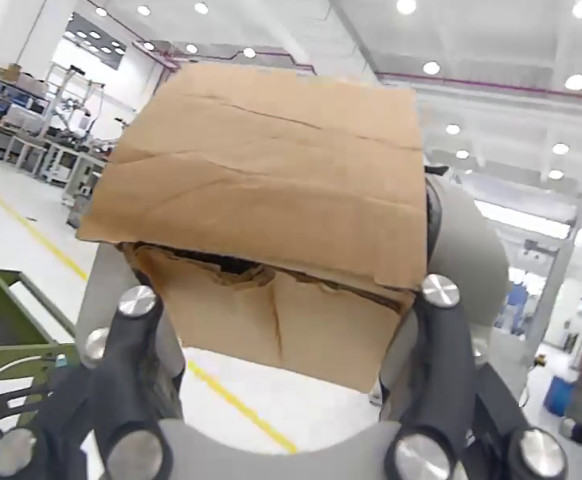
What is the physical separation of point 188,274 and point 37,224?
4.895 m

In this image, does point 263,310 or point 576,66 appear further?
point 576,66

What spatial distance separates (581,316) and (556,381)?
1.643 m

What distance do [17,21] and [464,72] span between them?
18.341 feet

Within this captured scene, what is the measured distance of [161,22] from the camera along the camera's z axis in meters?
6.436

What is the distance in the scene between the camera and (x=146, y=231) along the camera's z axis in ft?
0.288

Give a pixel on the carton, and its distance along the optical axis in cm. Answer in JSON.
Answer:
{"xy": [268, 180], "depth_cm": 8.9}

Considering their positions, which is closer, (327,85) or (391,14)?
(327,85)

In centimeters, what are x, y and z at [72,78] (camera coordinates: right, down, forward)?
(-361.1, -259.0, 589.2)

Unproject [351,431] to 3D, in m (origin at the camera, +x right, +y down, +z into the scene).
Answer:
(0.360, 1.224, 2.527)

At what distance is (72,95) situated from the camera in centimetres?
587.0

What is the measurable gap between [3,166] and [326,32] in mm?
4982

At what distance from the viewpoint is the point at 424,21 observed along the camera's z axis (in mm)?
4398

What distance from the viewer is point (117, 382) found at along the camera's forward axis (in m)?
0.074

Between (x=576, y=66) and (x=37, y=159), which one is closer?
(x=576, y=66)

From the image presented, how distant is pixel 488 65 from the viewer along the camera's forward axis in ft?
15.506

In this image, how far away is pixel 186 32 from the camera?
21.349 ft

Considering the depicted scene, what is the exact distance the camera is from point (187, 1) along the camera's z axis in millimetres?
5620
